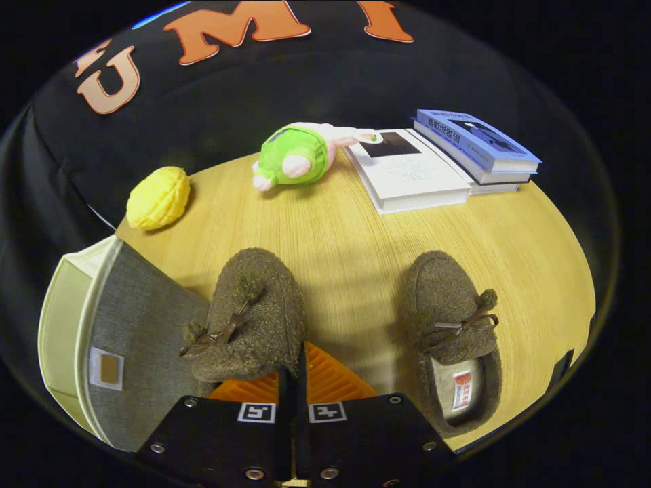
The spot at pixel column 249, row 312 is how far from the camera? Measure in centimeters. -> 12.5 centimeters or so.
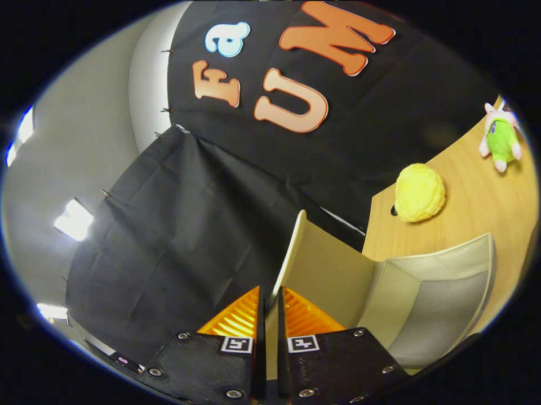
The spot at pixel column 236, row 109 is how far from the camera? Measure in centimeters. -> 81.0 centimeters or so.
